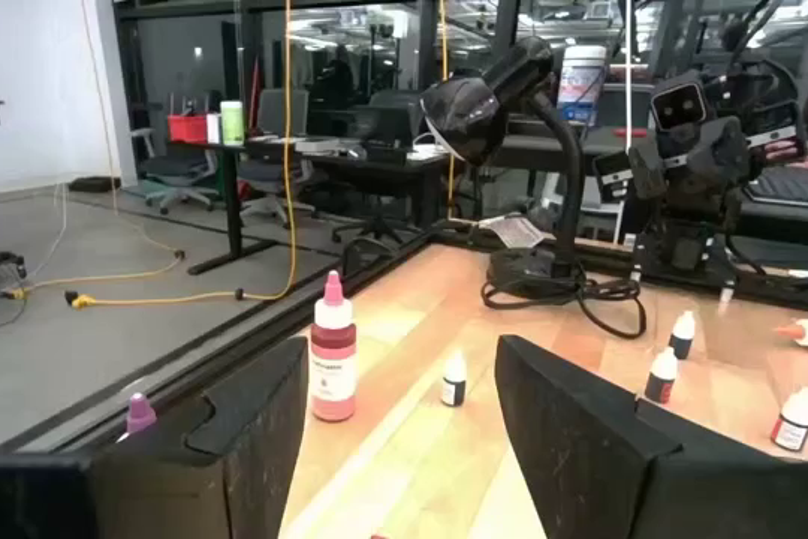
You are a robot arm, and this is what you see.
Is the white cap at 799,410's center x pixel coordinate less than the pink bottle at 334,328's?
no

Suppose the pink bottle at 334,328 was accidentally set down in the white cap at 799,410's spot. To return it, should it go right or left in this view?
left

